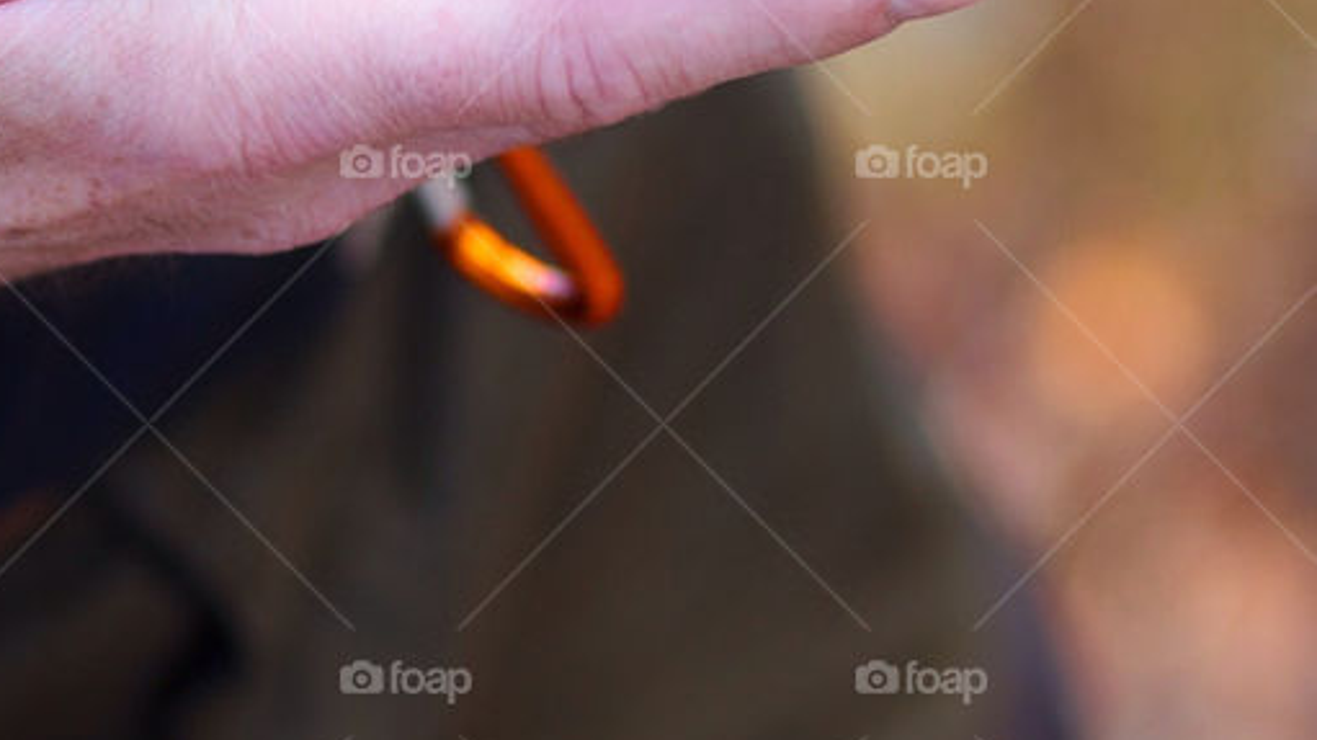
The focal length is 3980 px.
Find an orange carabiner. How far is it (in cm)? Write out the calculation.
Location: (514, 261)
Opposite edges: (421, 186), (622, 302)
Size in pixels = √((622 - 421)² + (302 - 186)²) = 232 px
Physical size ≈ 3.4 cm
Distance = focal length × physical size / size in pixels = 3980 × 3.4 / 232 = 58.3 cm
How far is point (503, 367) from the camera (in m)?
0.706
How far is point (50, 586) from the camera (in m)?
0.647
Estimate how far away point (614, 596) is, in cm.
75.6
